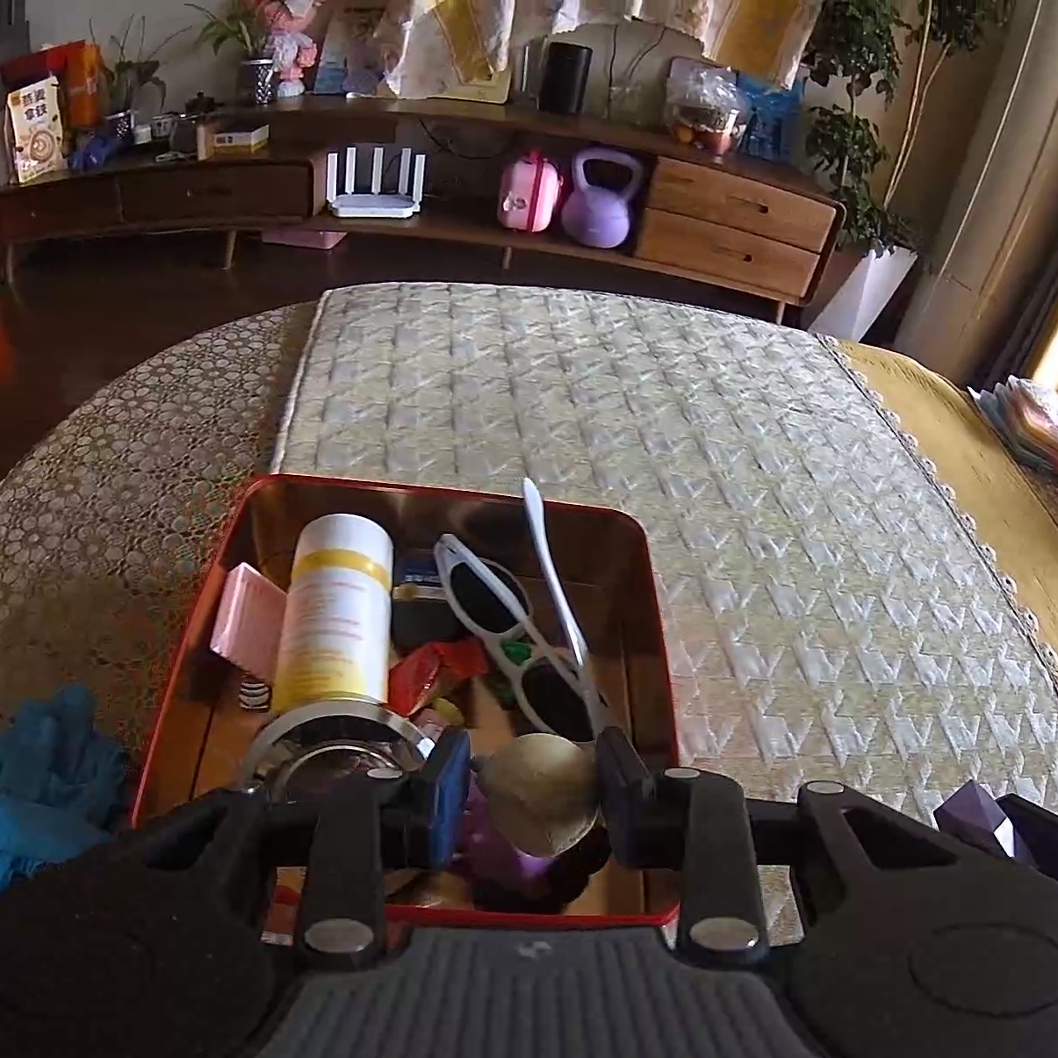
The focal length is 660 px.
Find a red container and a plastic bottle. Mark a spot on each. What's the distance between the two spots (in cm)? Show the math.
Red container: at (199, 743), depth ≈ 24.4 cm
Plastic bottle: at (341, 576), depth ≈ 26.4 cm
Difference across the image ≈ 9.2 cm
Depth difference = 26.4 − 24.4 = 2.0 cm
Distance = √(difference across the image² + depth difference²) = √(9.2² + 2.0²) = 9.4 cm
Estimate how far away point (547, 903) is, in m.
0.209
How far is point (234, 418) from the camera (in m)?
0.410
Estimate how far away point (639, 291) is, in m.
1.667
